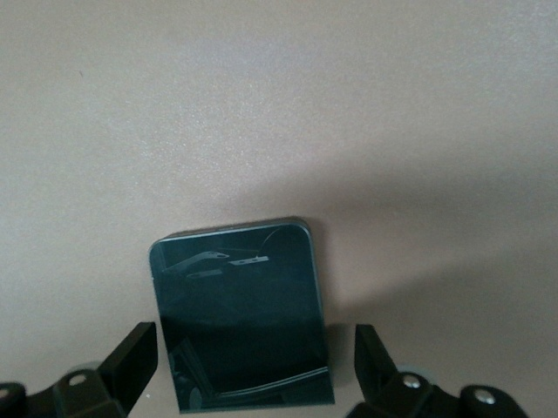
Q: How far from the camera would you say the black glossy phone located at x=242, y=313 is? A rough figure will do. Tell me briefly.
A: Somewhere near 6 inches.
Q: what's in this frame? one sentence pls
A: A dark, glossy, phone-like slab with rounded top corners lies on a plain beige-grey surface, between two black gripper fingers at the bottom of the frame.
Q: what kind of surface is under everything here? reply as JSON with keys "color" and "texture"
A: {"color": "beige-grey", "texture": "plain, smooth-looking"}
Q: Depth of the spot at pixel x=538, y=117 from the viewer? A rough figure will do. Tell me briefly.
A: About 6 inches.
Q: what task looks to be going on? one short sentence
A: The gripper looks to be lined up to grasp or release the dark glossy slab, though a still can't show which.
